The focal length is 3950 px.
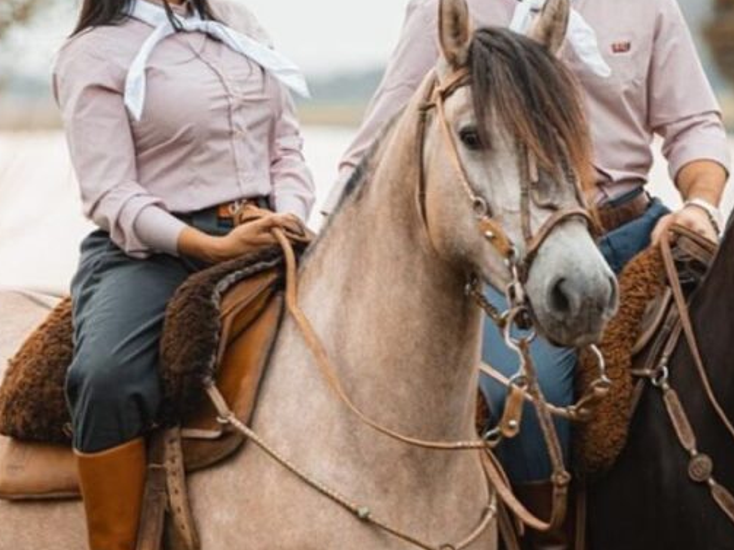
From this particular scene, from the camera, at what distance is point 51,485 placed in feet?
34.7

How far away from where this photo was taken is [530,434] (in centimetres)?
1095

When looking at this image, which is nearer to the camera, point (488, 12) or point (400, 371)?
point (400, 371)

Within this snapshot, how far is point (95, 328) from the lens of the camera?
10162 millimetres

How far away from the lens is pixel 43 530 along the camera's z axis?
10705 mm

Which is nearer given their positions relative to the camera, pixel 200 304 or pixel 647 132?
pixel 200 304

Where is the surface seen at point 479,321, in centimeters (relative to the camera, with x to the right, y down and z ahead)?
(27, 11, 945)

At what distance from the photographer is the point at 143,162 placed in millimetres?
10733

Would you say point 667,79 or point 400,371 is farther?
point 667,79

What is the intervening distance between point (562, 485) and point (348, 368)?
1330 mm

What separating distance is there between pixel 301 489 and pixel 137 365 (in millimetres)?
697

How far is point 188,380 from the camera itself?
9879 mm

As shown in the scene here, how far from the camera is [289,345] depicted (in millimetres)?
9945

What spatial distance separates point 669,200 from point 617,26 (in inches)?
411

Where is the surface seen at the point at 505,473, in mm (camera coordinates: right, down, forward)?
(384, 550, 10966)

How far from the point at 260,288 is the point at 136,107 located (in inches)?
24.9

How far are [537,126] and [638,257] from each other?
3.03m

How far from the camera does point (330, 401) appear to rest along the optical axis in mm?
9617

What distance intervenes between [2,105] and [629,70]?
17.5 meters

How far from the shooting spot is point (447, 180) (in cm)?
893

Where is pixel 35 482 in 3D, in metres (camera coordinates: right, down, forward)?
(-0.89, 0.56, 10.66)
